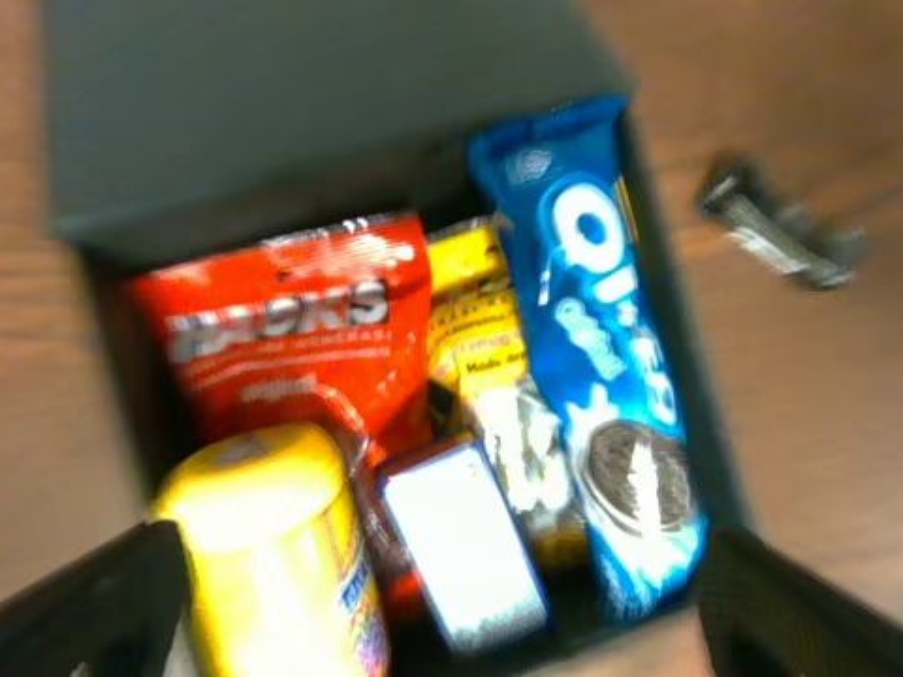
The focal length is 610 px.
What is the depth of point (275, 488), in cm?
18.2
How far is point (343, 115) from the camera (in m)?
0.203
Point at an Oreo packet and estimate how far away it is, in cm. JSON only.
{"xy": [546, 162], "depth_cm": 20.0}
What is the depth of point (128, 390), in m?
0.196
